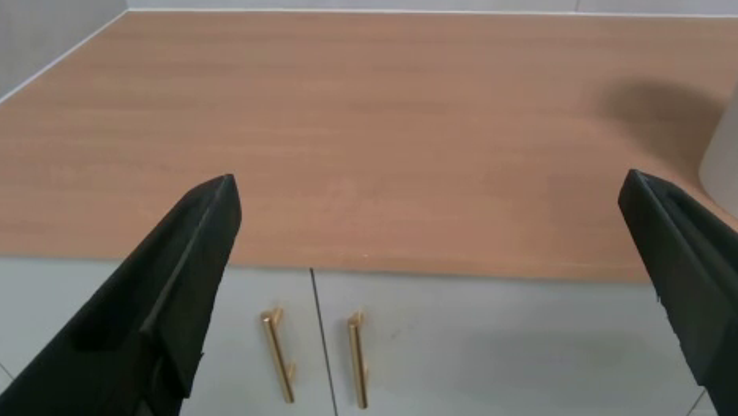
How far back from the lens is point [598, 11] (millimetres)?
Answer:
855 millimetres
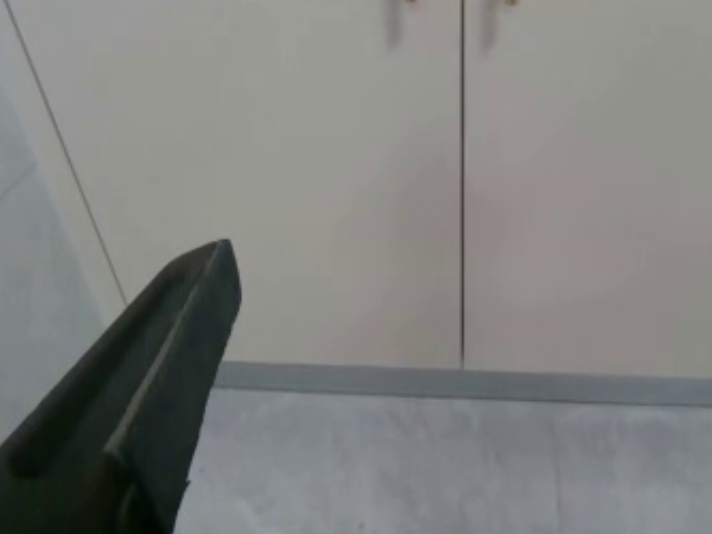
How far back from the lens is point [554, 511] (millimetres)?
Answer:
864 millimetres
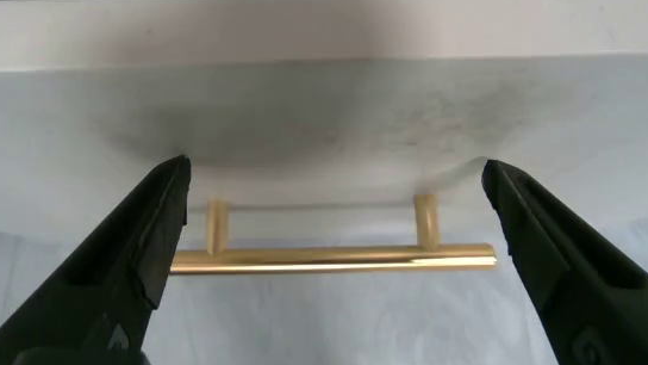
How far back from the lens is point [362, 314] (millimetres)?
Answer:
627 millimetres
